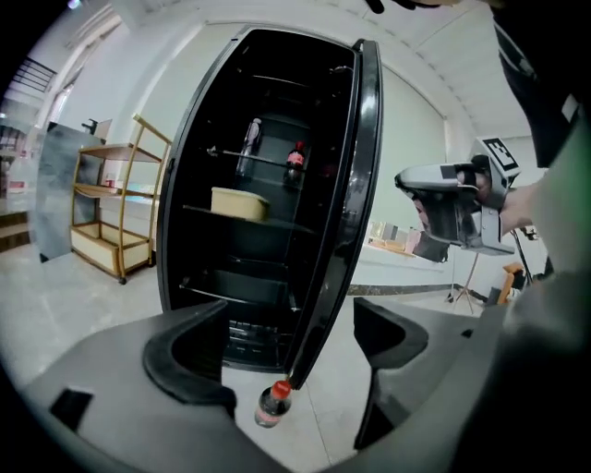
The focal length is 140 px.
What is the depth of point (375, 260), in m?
0.964
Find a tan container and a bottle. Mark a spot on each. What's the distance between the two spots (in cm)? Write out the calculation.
Tan container: at (241, 204), depth ≈ 26.8 cm
Bottle: at (253, 133), depth ≈ 44.6 cm
Difference in the image plane ≈ 32.5 cm
Depth difference = 44.6 − 26.8 = 17.8 cm
Distance = √(difference in the image plane² + depth difference²) = √(32.5² + 17.8²) = 37.1 cm
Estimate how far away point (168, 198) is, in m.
0.221
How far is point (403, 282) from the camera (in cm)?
110.0
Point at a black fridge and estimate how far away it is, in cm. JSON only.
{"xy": [282, 272], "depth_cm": 52.6}
